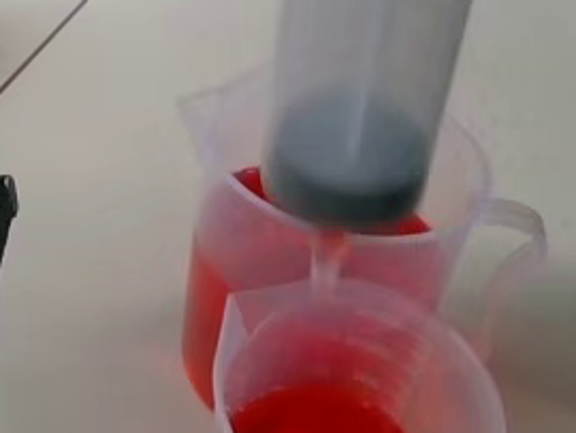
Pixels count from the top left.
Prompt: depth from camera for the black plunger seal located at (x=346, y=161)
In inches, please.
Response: 8.6

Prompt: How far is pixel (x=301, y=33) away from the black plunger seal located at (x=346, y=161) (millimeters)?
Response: 36

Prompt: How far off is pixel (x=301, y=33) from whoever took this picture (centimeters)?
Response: 20.2

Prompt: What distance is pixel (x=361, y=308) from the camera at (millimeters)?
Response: 252

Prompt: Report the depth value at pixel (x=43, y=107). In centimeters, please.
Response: 42.1

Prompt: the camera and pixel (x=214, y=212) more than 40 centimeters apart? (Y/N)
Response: N

